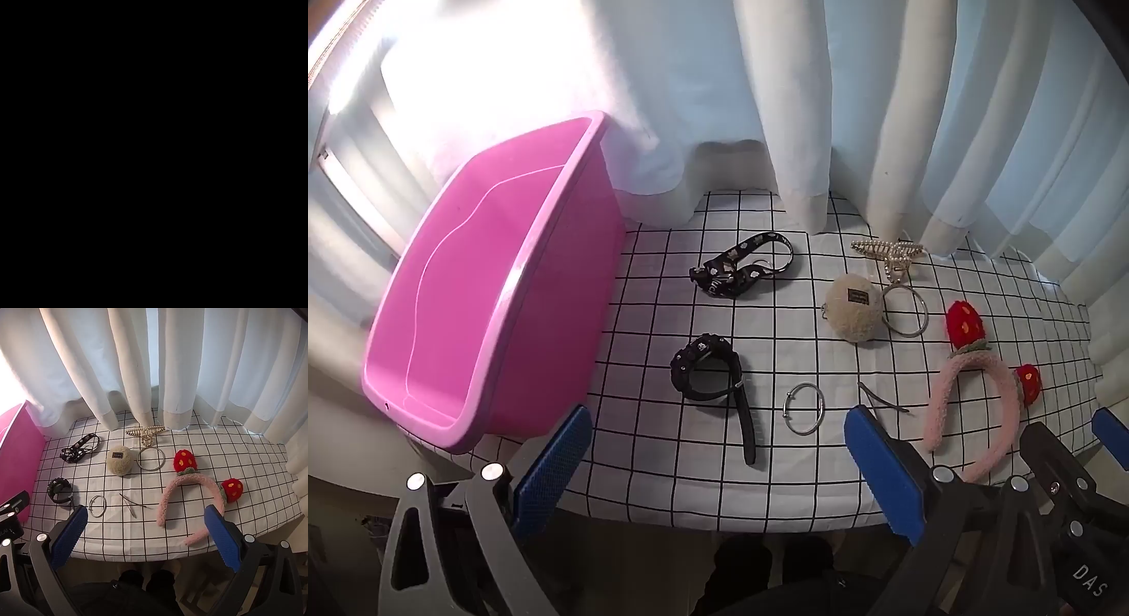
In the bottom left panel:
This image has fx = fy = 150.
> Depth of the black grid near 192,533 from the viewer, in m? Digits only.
0.290
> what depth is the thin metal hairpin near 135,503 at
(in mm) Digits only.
322
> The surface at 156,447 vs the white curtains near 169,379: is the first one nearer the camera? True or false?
false
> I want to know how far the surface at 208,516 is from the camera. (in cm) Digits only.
10.4
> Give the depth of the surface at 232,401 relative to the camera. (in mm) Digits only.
399
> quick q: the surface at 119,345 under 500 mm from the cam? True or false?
true
